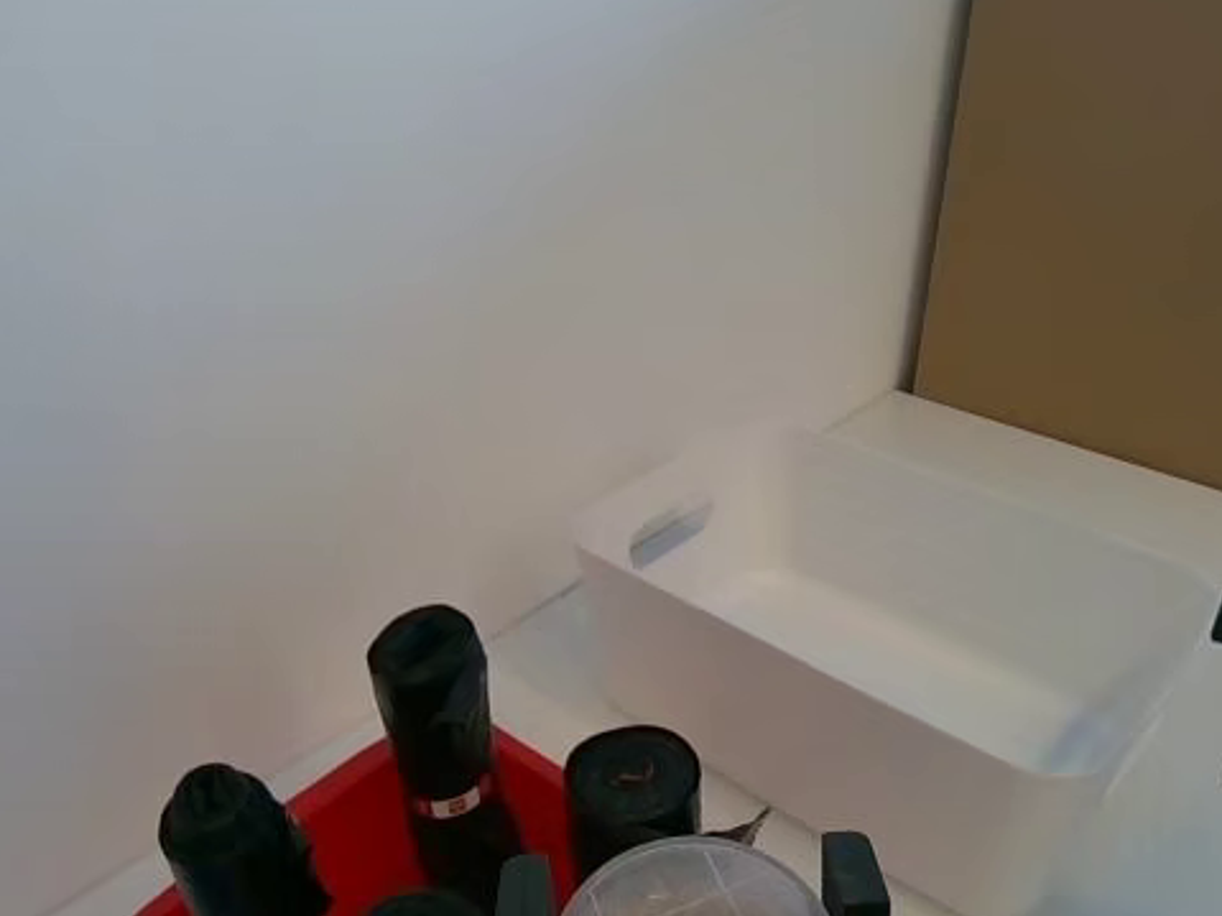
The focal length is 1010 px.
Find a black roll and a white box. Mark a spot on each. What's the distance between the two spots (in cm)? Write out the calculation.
Black roll: pixel (633, 774), depth: about 33.4 cm
White box: pixel (929, 664), depth: about 62.6 cm
Gap in the image plane: about 18.0 cm
Depth gap = 62.6 - 33.4 = 29.2 cm
Distance = sqrt(gap in the image plane^2 + depth gap^2) = sqrt(18.0^2 + 29.2^2) = 34.3 cm
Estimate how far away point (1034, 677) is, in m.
0.599
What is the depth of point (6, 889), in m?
0.459
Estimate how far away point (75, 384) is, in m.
0.401
